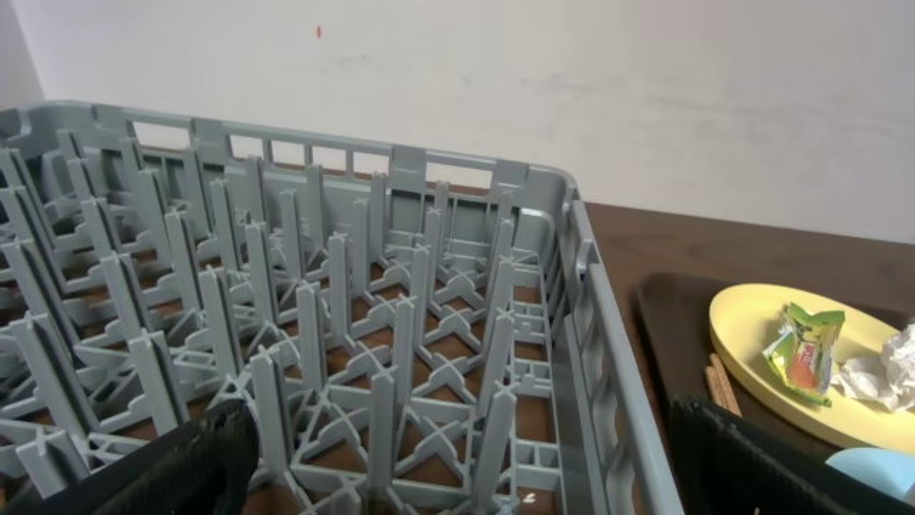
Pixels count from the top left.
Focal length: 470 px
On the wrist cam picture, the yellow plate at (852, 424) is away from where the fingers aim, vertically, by 18 centimetres down.
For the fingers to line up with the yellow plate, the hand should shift 28 centimetres to the right.
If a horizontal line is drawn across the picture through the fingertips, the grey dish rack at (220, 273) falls above it.
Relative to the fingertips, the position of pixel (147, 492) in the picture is lower.
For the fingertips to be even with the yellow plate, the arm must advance 17 centimetres.
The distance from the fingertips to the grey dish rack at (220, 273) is 21 centimetres.
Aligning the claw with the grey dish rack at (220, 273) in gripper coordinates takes 13 centimetres to the left and 5 centimetres down.
